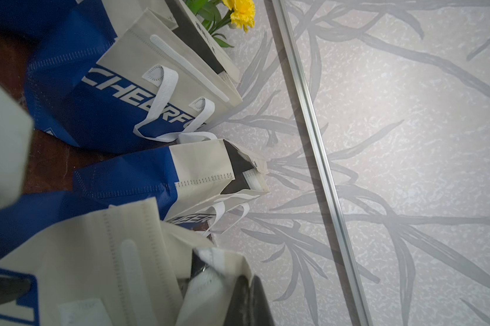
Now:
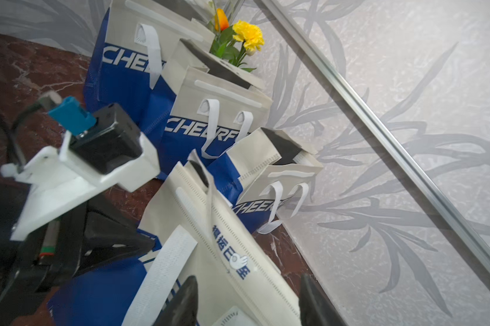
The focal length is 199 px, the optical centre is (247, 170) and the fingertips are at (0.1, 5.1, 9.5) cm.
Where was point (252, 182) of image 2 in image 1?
[192, 195]
